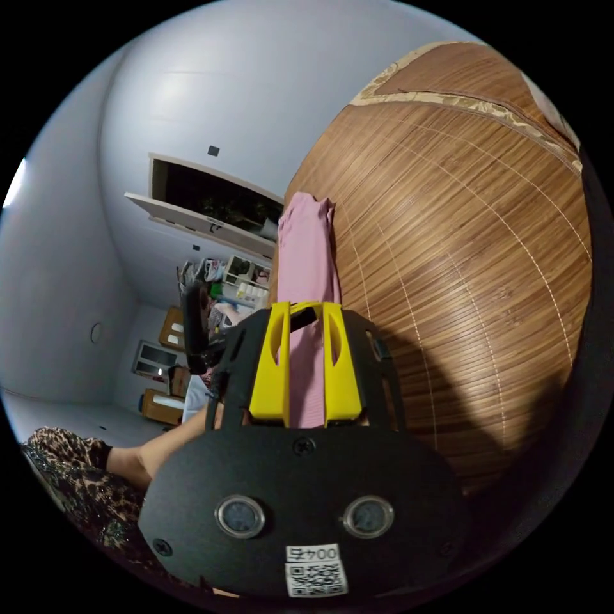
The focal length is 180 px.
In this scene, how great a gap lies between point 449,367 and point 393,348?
0.226 feet

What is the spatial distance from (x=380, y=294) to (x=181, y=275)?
3061 millimetres

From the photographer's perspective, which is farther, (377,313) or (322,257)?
(322,257)

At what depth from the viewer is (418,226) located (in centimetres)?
19.0

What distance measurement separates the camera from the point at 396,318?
0.641ft

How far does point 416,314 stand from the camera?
0.174 metres

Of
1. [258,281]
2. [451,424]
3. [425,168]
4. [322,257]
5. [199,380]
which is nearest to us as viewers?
[451,424]

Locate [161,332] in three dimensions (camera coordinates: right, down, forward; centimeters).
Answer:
(-350.0, 46.3, 337.9)

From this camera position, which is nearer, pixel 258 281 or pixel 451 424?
pixel 451 424

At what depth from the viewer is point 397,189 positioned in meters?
0.232

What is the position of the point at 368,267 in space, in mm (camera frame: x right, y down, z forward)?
(90, -70, 261)

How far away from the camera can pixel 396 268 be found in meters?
0.211

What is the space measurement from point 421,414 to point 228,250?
2.726 metres

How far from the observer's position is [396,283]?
0.684 ft

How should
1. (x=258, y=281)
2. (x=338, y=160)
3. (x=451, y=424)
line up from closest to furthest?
(x=451, y=424) → (x=338, y=160) → (x=258, y=281)

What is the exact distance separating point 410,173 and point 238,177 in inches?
75.27

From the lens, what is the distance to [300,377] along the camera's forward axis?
30.5 centimetres

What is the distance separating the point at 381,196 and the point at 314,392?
1.152 ft

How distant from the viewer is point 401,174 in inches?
8.91

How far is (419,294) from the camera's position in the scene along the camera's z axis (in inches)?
6.88

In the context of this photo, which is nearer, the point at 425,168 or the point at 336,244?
the point at 425,168

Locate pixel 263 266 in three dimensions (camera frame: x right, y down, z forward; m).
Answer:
(-0.684, -0.693, 2.585)

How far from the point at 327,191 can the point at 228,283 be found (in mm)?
2301
